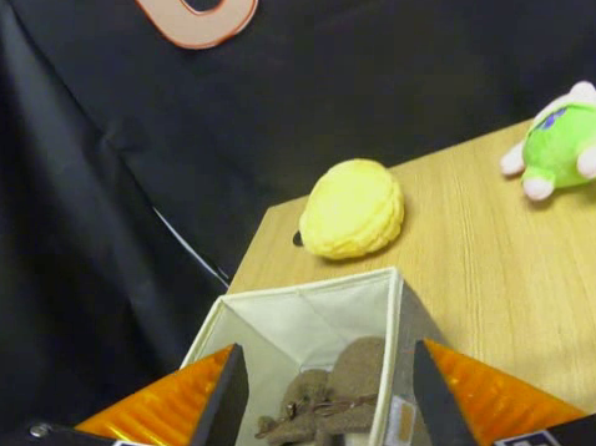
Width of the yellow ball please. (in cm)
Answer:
13.8cm
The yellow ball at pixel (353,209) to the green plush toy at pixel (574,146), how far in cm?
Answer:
28.9cm
